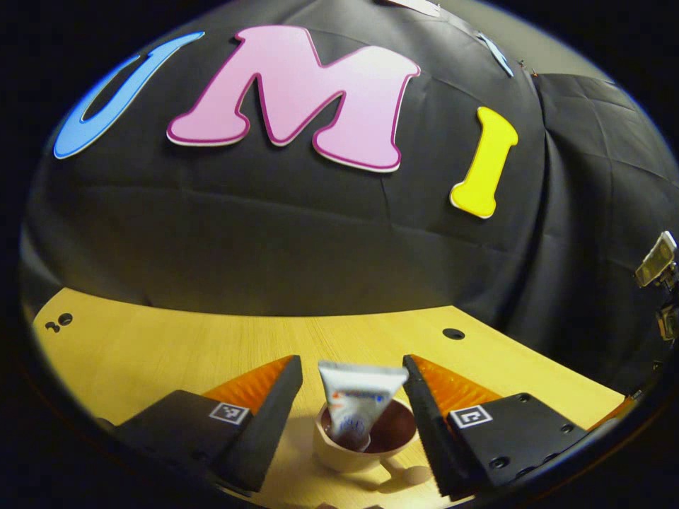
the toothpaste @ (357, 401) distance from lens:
0.101 m.
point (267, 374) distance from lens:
0.106 m.
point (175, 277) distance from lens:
0.306 m.
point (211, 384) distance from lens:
0.199 m.
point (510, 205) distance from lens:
0.452 m.
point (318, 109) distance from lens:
0.265 m.
